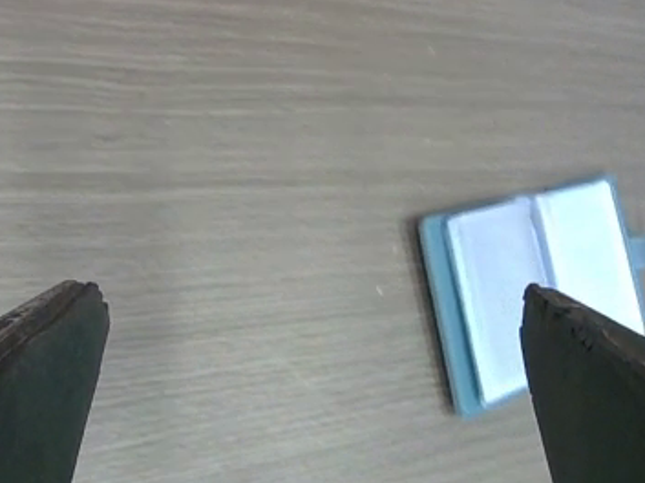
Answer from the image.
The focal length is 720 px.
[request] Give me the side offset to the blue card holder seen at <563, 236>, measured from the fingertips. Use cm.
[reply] Approximately 13.9 cm right.
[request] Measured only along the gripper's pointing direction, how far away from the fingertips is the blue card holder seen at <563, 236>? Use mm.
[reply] Approx. 164 mm.
